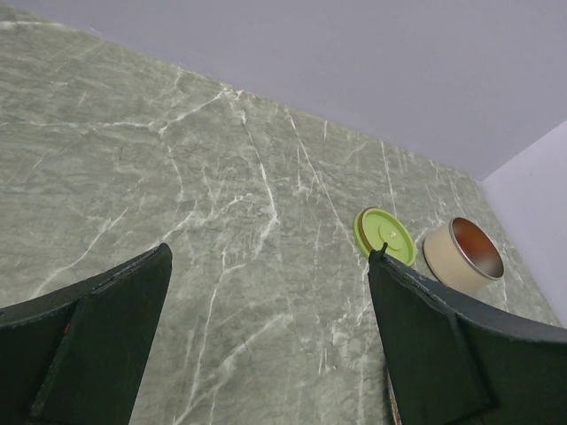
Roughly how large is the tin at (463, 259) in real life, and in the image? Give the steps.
True span ≈ 11.1 cm
Endpoints: (442, 226), (482, 288)
Apparent span = √((482 − 442)² + (288 − 226)²) = 74 px
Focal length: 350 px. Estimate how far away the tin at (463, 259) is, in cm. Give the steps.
Depth = focal length × true span ÷ apparent span = 350 × 11.1 ÷ 74 = 52.5 cm
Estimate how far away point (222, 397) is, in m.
0.30
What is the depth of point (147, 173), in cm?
39.2
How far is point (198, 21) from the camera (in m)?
0.49
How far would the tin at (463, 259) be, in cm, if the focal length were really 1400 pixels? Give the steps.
Depth = focal length × true span ÷ apparent span = 1400 × 11.1 ÷ 74 = 210.0 cm
